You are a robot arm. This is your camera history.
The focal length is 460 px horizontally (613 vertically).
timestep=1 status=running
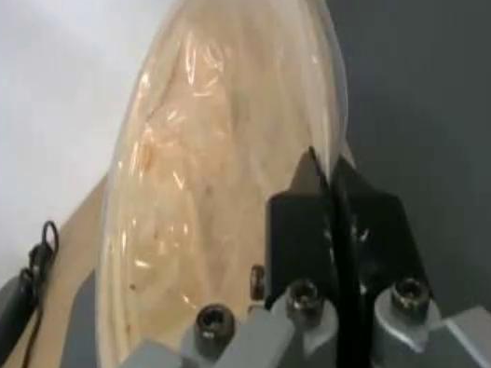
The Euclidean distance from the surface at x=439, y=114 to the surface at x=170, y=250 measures 14 cm.
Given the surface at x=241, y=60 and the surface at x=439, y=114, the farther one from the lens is the surface at x=439, y=114.
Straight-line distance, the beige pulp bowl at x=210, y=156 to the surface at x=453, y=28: 16 cm.
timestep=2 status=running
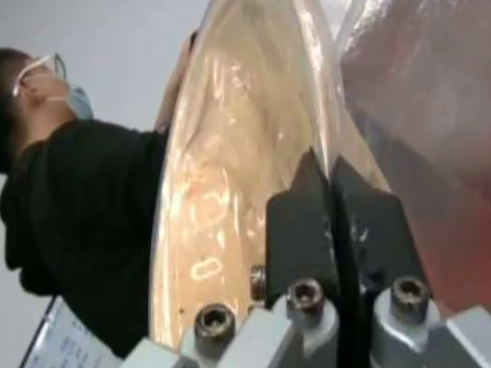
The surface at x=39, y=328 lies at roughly 242 cm from the camera.
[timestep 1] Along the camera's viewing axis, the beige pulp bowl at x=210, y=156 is 21 cm out.
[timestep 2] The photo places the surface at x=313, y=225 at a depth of 11 cm.
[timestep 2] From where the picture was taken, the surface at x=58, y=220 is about 83 cm away.
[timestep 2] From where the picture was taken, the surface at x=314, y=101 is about 14 cm away.
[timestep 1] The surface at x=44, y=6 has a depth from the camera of 64 cm.
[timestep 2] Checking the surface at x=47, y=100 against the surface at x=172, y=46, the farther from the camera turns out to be the surface at x=172, y=46.
